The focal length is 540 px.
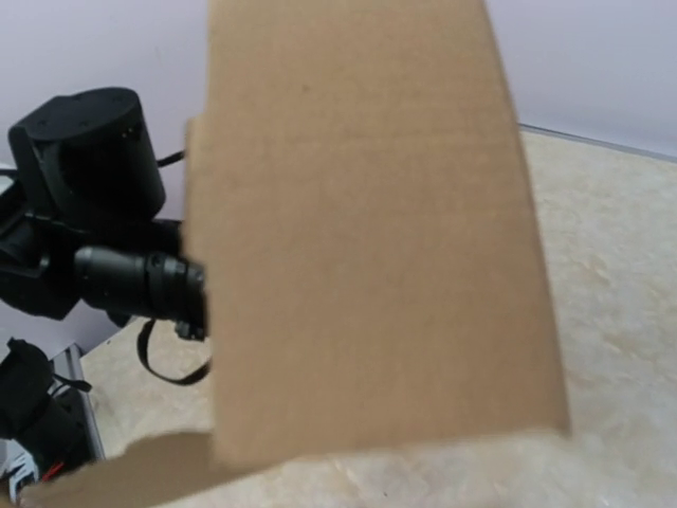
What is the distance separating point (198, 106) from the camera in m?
0.744

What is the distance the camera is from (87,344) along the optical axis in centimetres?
76.2

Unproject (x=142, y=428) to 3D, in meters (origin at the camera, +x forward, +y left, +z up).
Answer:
(0.548, 0.206, -0.187)

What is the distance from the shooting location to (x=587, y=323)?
446mm

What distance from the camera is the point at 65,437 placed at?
0.534 metres

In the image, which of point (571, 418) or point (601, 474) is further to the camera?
point (571, 418)

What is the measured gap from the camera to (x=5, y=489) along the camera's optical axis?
540mm

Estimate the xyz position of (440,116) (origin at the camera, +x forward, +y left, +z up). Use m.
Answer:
(0.094, -0.019, 0.025)

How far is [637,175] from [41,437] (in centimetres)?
72.9

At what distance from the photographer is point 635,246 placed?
1.625 feet

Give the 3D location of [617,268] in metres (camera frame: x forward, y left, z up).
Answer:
(0.483, -0.273, -0.013)

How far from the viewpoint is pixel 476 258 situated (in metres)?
0.087

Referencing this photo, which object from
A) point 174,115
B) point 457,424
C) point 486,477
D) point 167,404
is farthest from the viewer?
point 174,115

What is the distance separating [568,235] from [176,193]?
0.532 meters

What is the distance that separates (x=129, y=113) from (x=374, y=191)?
0.599 ft

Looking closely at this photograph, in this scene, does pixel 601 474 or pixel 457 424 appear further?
pixel 601 474

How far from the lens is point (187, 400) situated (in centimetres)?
55.9

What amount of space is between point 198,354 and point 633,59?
634 millimetres

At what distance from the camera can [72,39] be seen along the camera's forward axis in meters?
0.625

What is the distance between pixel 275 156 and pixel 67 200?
0.181m

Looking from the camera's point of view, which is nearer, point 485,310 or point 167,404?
point 485,310

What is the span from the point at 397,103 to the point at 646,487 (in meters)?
0.348

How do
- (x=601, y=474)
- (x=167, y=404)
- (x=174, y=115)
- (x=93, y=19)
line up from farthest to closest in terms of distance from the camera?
(x=174, y=115) > (x=93, y=19) > (x=167, y=404) > (x=601, y=474)
